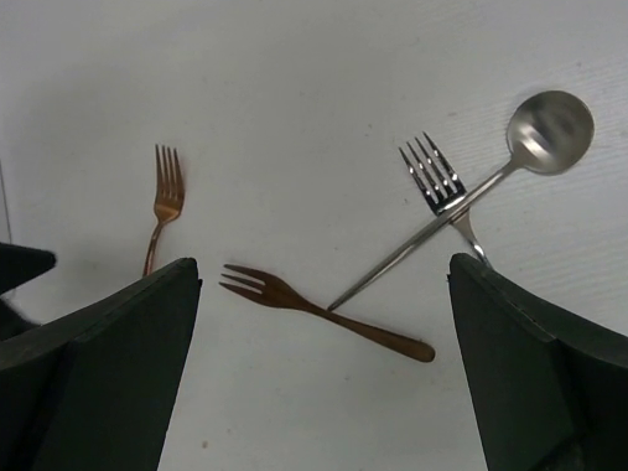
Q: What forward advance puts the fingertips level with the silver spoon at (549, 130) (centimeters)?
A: 14 centimeters.
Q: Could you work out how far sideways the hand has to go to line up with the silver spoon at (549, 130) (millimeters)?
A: 131 millimeters right or so.
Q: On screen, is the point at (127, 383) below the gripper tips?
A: Yes.
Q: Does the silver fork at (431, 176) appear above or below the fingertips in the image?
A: The silver fork at (431, 176) appears above the fingertips in the image.
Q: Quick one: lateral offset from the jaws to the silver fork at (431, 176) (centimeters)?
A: Approximately 7 centimeters right.
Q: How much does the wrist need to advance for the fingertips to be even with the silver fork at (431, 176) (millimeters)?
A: 146 millimeters.
